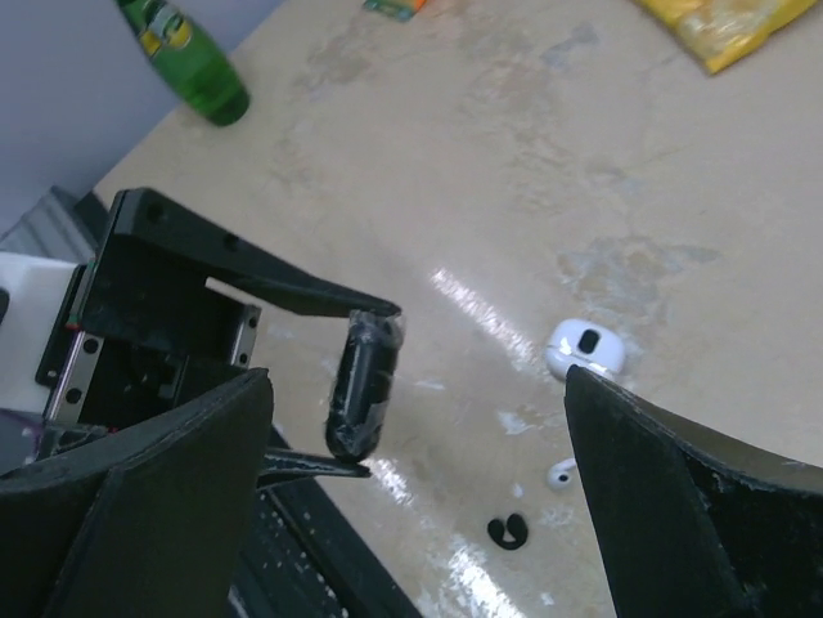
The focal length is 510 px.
Give the depth of the white charging case at (585, 348) relative to the camera. Roughly is fine. Don't use digits.
thirty-five centimetres
Would a 1 centimetre slot accommodate the black earbud at (509, 531) widthwise?
nope
How far is the black earbud at (509, 531) from me, looking through this camera? Roughly is fine. Don't use digits.
thirty-four centimetres
Measure how far the white earbud at (561, 474) and the white charging case at (585, 348) are from each other. Roughly is fine. Don't use digits.
nine centimetres
